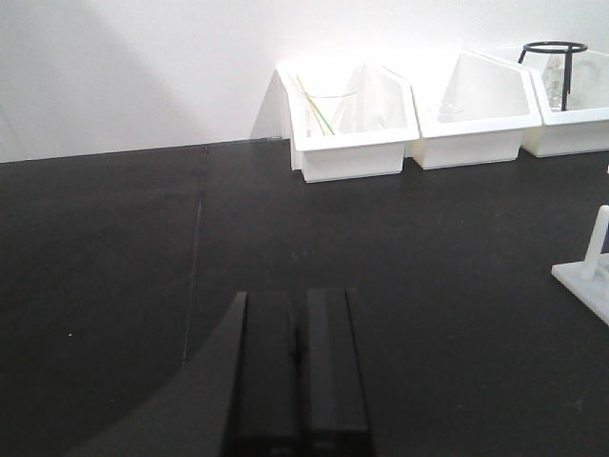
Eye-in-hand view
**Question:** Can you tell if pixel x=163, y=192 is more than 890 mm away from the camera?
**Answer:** Nope.

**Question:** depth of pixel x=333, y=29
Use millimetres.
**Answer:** 744

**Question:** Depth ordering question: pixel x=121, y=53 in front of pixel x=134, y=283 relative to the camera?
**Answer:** Nope.

